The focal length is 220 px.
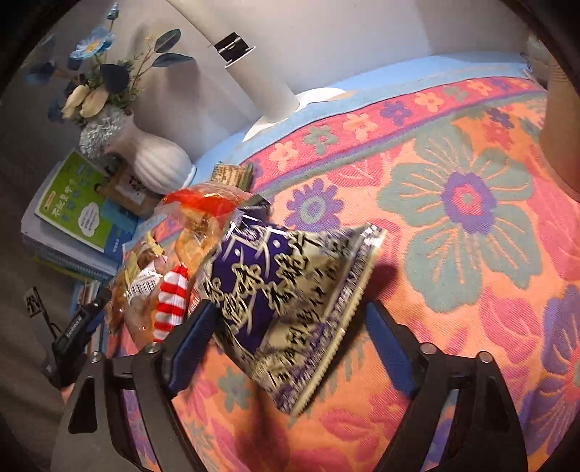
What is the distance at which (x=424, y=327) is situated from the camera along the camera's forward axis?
0.095 meters

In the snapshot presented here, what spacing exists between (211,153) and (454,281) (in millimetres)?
403

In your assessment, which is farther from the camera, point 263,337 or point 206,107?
point 206,107

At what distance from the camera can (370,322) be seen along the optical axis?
101 millimetres

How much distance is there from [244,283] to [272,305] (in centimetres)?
1.7

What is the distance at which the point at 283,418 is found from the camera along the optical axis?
0.107 meters

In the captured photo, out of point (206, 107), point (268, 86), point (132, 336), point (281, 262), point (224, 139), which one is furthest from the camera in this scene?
point (224, 139)

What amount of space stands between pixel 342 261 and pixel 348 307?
24 mm

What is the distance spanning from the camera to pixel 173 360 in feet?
0.215

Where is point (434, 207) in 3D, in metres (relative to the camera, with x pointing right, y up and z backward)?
(0.092, 0.022, -0.118)

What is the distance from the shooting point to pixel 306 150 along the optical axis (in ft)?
0.603

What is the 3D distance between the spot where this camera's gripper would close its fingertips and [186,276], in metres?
0.072

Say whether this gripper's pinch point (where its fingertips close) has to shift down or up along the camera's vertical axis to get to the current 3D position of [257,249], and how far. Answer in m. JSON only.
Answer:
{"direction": "up", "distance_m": 0.033}

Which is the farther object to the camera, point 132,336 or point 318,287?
point 132,336

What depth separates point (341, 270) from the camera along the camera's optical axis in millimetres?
106

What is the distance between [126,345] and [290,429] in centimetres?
27.8

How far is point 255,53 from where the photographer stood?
7.11 inches

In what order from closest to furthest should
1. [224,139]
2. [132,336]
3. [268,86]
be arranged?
[132,336] → [268,86] → [224,139]

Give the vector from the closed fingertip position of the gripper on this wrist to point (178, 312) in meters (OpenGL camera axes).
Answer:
(-0.079, -0.013, -0.009)

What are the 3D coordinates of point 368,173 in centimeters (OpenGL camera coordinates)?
(6.1, 5.2, -15.5)

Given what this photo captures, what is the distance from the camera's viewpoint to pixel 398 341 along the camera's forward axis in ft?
0.244

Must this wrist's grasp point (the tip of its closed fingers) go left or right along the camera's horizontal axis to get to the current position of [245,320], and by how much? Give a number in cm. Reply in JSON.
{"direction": "left", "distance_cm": 2.3}

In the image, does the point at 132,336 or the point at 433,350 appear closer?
the point at 433,350

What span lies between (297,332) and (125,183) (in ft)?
1.430

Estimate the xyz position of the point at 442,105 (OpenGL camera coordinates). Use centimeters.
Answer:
(13.8, 12.2, -13.4)

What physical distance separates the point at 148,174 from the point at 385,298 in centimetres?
36.8

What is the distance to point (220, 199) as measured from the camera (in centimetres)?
15.3
